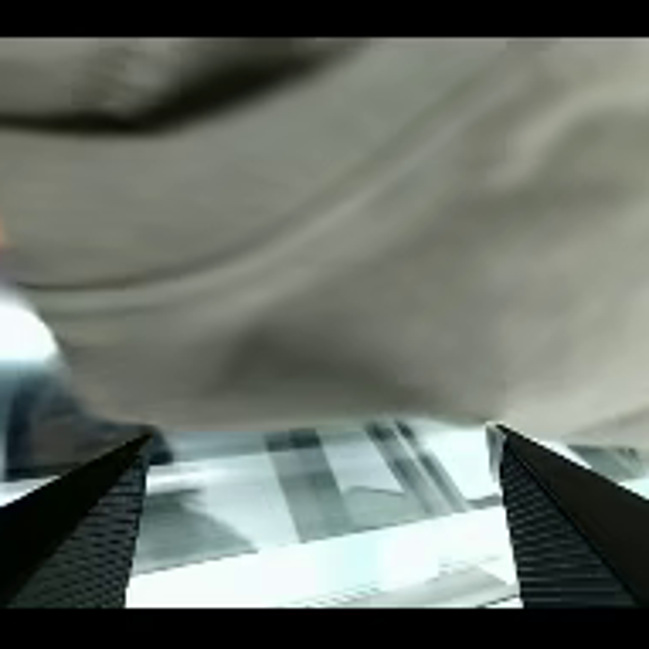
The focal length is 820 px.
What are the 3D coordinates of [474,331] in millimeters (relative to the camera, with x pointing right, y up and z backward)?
(45, -2, -246)

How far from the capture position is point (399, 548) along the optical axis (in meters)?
0.30

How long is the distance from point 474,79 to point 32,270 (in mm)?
101

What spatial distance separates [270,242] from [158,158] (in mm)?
37

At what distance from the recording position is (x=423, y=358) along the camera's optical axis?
244mm

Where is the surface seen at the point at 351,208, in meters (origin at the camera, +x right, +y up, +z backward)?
(0.006, 0.027, -0.188)

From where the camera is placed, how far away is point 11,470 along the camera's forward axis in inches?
7.75

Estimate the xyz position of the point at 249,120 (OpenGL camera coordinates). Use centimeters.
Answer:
(-1.4, 4.0, -15.9)

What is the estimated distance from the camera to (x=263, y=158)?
6.54 inches

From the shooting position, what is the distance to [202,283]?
0.602ft

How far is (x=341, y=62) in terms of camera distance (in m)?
0.16

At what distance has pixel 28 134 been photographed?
0.458ft

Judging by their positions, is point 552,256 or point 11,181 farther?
point 552,256

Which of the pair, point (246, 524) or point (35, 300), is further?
point (246, 524)

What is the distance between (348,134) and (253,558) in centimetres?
14.9

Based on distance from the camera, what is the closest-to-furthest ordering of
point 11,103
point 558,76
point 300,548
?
1. point 11,103
2. point 558,76
3. point 300,548

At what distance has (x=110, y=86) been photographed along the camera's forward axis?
0.463ft

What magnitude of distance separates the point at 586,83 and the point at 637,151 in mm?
35

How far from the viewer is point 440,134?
0.18 m

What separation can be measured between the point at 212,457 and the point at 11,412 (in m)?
0.06

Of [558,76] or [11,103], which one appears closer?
[11,103]

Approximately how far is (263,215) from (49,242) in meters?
0.04

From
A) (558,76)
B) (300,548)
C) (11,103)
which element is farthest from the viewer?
(300,548)
